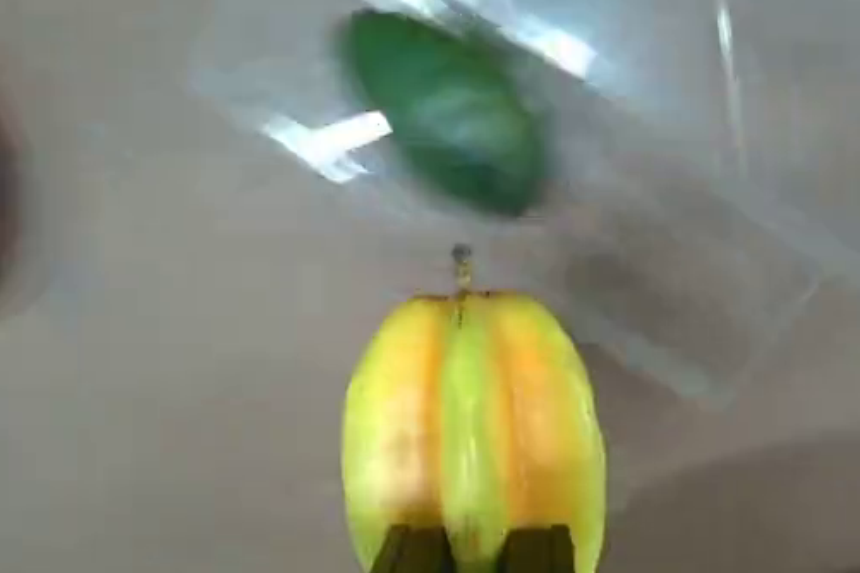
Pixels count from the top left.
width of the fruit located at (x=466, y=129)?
I'd estimate 46 mm.
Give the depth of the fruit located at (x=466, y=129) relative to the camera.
The depth is 231 mm.
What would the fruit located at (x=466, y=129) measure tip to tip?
Somewhere around 85 mm.
